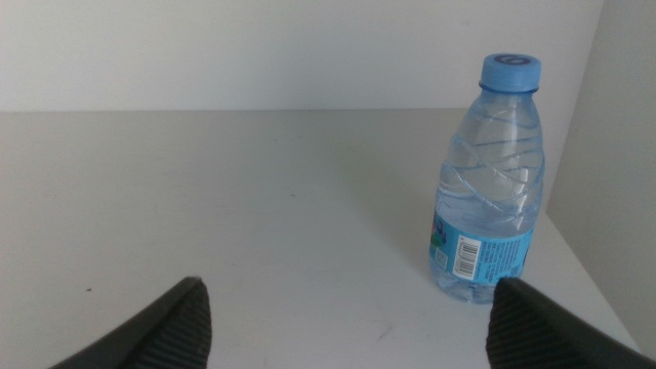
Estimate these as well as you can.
- What's your best estimate of how long the bottle at column 488, row 198 is?
- approx. 16.3cm
